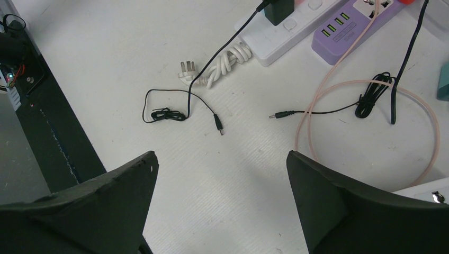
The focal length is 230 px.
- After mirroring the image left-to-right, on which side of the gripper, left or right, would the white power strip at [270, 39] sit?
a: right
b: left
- b: left
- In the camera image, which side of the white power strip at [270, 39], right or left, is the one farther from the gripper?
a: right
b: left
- a: right
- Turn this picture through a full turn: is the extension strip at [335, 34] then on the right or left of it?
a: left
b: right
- b: right
